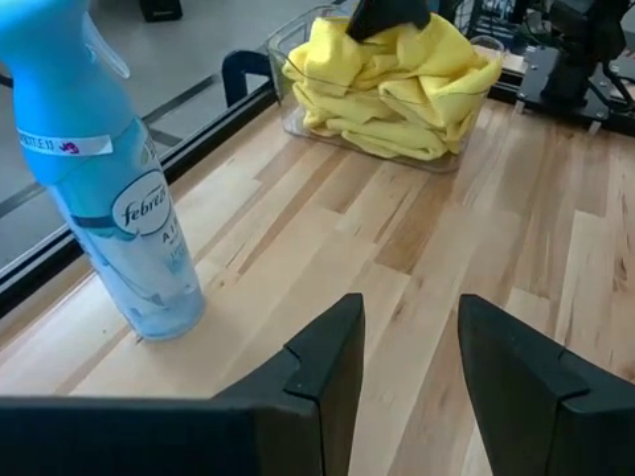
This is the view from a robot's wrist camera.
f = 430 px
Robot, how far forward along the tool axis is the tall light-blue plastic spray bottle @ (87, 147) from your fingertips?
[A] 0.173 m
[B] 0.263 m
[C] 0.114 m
C
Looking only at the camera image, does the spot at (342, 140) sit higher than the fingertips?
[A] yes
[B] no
A
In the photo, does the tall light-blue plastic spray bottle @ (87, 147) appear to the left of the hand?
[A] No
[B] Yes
B
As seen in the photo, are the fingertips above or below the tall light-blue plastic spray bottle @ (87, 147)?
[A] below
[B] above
A
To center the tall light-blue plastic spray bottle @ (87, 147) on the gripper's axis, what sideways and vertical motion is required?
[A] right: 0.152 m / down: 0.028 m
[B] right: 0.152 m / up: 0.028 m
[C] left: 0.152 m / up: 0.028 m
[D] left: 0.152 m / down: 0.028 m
C
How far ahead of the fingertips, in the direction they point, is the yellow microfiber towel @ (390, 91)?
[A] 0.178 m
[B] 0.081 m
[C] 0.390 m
C
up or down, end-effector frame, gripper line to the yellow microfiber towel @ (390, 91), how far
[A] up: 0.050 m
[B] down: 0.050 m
A
